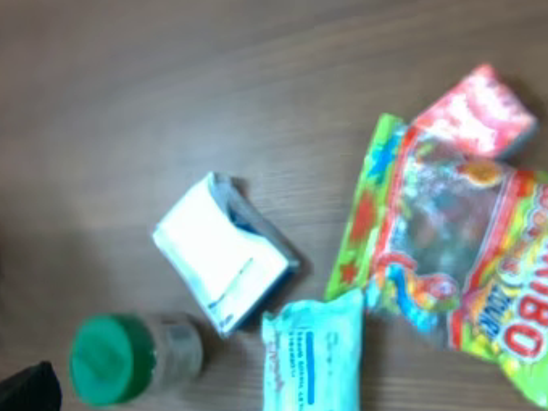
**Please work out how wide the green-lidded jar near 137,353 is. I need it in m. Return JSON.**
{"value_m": 0.056}

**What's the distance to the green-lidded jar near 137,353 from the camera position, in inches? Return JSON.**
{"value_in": 14.5}

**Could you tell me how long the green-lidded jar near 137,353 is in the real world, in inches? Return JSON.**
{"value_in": 3.9}

